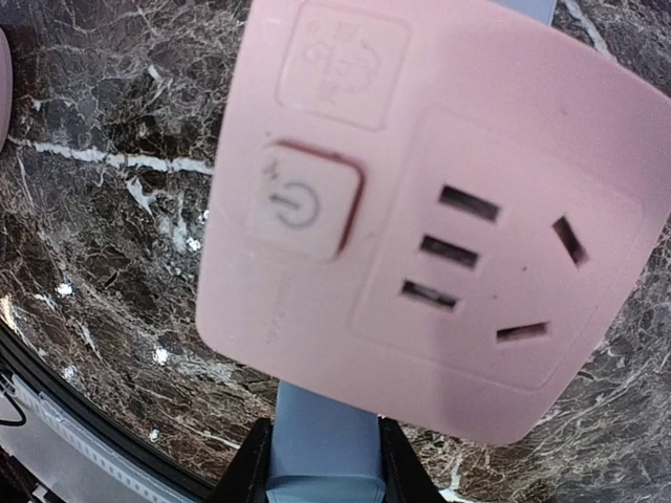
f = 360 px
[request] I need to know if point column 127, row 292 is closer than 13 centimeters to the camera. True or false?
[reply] False.
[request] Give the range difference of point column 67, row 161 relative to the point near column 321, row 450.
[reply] 8.3 centimeters.
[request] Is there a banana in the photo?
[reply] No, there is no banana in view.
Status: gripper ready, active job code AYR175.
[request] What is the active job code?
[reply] The active job code is AYR175.
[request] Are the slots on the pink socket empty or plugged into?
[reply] Empty
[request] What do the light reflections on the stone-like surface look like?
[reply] Small bright white spots
